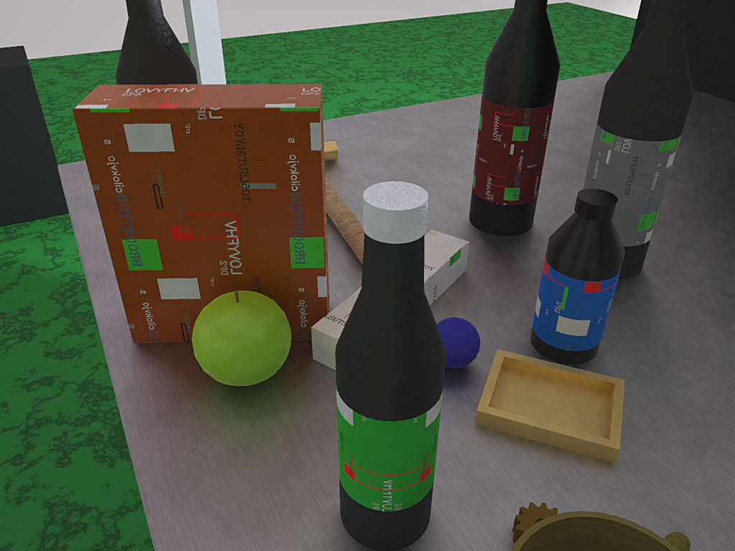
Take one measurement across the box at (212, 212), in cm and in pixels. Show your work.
True size ≈ 17.5 cm
Opposite edges: (100, 216), (326, 208)
Apparent size = √((326 − 100)² + (216 − 208)²) = 226 px
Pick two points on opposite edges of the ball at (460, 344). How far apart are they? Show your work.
True size ≈ 4.0 cm
Opposite edges: (455, 317), (465, 365)
Apparent size = √((465 − 455)² + (365 − 317)²) = 49 px
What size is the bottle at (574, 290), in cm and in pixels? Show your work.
True size ≈ 15.0 cm
Opposite edges: (556, 360), (602, 189)
Apparent size = √((602 − 556)² + (360 − 189)²) = 177 px
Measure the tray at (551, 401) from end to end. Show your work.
True size ≈ 10.2 cm
Opposite edges: (485, 383), (621, 421)
Apparent size = √((621 − 485)² + (421 − 383)²) = 141 px
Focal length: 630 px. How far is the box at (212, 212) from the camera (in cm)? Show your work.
Depth = focal length × true size ÷ apparent size = 630 × 17.5 ÷ 226 = 48.8 cm
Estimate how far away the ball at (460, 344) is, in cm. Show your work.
Depth = focal length × true size ÷ apparent size = 630 × 4.0 ÷ 49 = 51.4 cm
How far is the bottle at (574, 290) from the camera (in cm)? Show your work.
Depth = focal length × true size ÷ apparent size = 630 × 15.0 ÷ 177 = 53.4 cm
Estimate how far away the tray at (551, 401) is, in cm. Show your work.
Depth = focal length × true size ÷ apparent size = 630 × 10.2 ÷ 141 = 45.6 cm
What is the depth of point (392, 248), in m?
0.287
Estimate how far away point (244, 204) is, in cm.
48.4
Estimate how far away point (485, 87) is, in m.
0.656
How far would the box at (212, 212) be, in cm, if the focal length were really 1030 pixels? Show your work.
Depth = focal length × true size ÷ apparent size = 1030 × 17.5 ÷ 226 = 79.8 cm
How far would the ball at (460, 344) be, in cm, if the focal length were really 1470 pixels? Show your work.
Depth = focal length × true size ÷ apparent size = 1470 × 4.0 ÷ 49 = 120.0 cm
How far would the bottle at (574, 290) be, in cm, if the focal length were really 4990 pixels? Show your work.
Depth = focal length × true size ÷ apparent size = 4990 × 15.0 ÷ 177 = 422.9 cm
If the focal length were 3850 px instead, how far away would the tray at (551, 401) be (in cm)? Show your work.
Depth = focal length × true size ÷ apparent size = 3850 × 10.2 ÷ 141 = 278.5 cm
